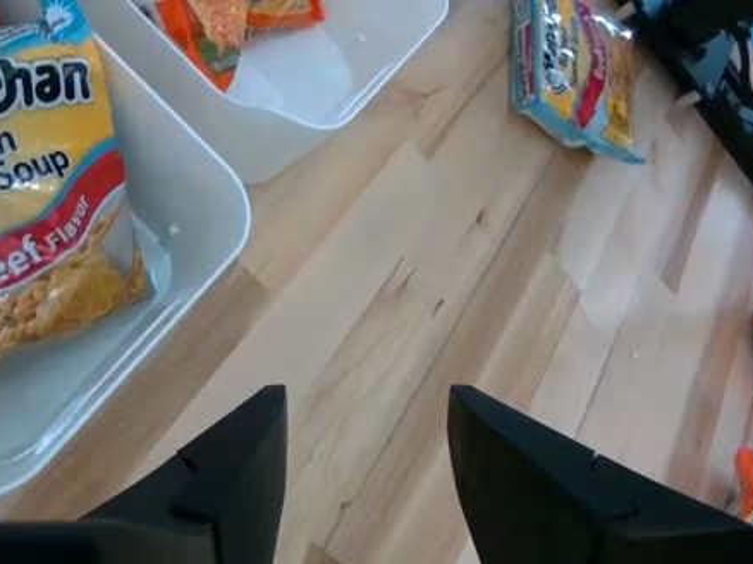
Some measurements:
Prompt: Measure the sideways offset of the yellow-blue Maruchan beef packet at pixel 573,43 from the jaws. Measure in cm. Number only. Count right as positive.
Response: +19

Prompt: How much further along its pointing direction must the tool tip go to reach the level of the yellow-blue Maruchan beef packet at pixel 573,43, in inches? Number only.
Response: 15

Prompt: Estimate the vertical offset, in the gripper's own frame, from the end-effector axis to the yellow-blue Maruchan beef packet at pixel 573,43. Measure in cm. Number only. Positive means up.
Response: +11

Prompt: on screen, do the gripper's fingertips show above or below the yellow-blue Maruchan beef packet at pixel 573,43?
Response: below

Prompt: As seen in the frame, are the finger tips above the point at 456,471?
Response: yes

